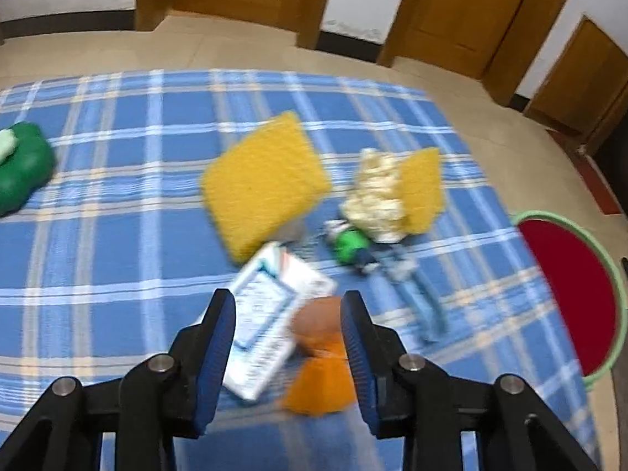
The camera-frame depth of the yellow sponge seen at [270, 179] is 208 millimeters.
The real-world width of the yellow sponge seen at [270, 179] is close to 78 millimeters.
